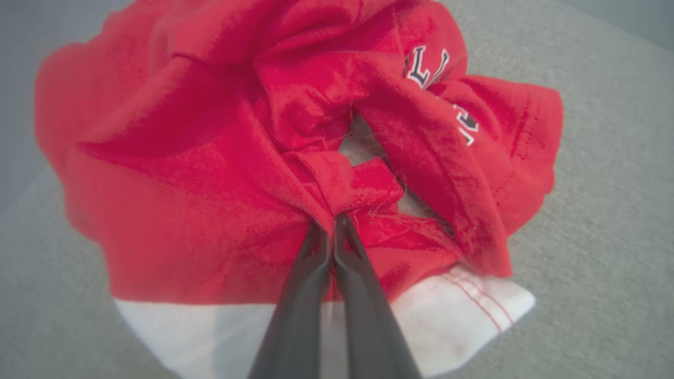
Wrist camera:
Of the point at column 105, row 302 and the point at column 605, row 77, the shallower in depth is the point at column 105, row 302.
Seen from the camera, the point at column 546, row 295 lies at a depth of 10.6 cm.
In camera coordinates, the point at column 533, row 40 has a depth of 16.3 cm.
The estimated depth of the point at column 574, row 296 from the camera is 10.6 cm.
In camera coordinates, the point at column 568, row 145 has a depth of 13.2 cm.
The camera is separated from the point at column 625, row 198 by 12.3 cm.
